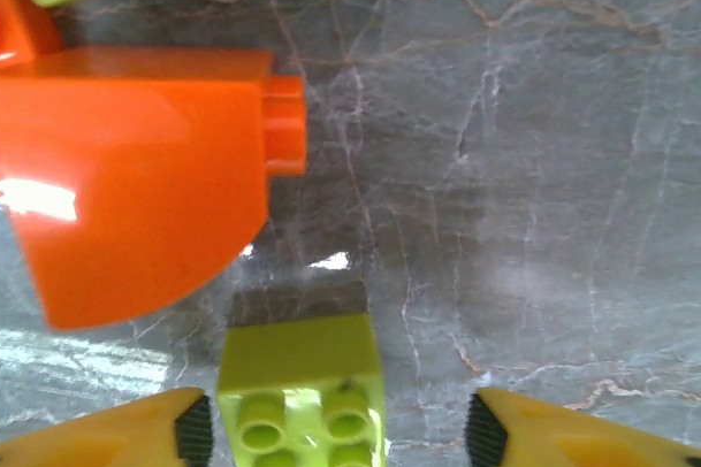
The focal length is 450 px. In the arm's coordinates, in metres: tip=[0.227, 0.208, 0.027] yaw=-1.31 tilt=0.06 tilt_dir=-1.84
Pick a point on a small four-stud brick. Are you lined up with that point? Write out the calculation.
Small four-stud brick: at (301, 404)
Spot straight below the gripper: (339, 408)
Gap right in the picture ≈ -0.008 m
Gap up in the picture ≈ 0.008 m
Picture right, in the arm's axes = (cos(yaw), sin(yaw)) = (cos(-1.31), sin(-1.31)) = (0.258, -0.966)
Picture up, in the arm's axes = (-sin(yaw), cos(yaw)) = (0.966, 0.258)
Move = gap right * picture right + gap up * picture up = -0.008 * (0.258, -0.966) + 0.008 * (0.966, 0.258) = (0.006, 0.010) m
Target = tip + move = (0.227, 0.208) + (0.006, 0.010) = (0.233, 0.218) m
Distance to move = sqrt(0.006^2 + 0.010^2) = 0.012 m
Lined up (within 0.02 m)? 0.012 < 0.02, so yes
